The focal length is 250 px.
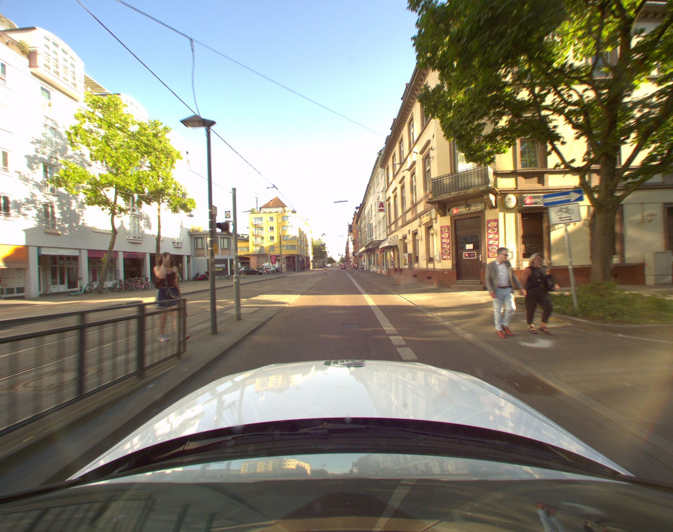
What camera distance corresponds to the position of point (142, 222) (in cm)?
2640

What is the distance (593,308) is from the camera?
5.96 meters

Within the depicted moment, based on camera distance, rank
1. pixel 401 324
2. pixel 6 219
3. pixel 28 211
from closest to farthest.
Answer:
pixel 401 324 → pixel 6 219 → pixel 28 211

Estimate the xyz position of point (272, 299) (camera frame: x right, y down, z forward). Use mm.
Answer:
(-3059, 1526, 11168)

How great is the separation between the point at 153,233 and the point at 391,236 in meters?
26.0

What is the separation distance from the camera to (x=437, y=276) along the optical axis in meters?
13.0

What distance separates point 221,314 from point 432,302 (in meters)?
7.20

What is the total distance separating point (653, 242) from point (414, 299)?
10.8 m

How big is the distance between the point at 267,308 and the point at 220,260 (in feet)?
99.6

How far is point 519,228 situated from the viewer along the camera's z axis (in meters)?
10.8

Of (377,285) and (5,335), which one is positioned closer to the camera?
(5,335)

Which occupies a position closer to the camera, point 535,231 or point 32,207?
point 535,231

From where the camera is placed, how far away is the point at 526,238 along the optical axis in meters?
11.0

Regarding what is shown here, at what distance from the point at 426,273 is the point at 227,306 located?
35.0 feet

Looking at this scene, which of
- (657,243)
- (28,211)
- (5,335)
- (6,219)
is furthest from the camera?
(28,211)

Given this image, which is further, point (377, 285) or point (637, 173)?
point (377, 285)

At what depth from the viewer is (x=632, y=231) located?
35.4ft

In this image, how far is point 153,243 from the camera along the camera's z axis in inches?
1095

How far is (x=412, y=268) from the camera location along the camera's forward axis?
1792cm

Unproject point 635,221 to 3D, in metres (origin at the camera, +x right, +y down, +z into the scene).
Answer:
(12.62, -1.84, 10.81)

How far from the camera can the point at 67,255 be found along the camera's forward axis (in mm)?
19114

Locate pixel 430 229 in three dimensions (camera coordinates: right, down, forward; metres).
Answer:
(5.07, -1.96, 14.34)

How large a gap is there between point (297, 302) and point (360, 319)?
3946mm
